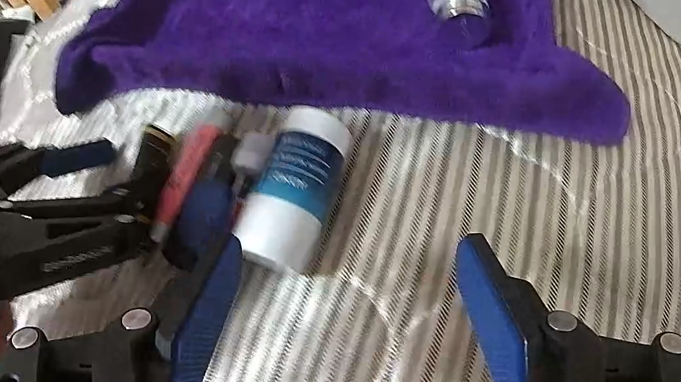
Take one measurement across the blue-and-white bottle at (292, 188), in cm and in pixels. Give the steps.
True span ≈ 3.6 cm
Edge pixels: (258, 176), (334, 203)
Span in pixels = √((334 - 258)² + (203 - 176)²) = 81 px
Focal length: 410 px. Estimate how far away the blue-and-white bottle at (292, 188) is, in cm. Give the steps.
Depth = focal length × true span / span in pixels = 410 × 3.6 / 81 = 18.2 cm
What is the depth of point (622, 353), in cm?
6.4
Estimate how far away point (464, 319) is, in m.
0.160
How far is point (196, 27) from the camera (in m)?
0.298
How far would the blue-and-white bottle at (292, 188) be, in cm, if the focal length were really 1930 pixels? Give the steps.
Depth = focal length × true span / span in pixels = 1930 × 3.6 / 81 = 85.8 cm
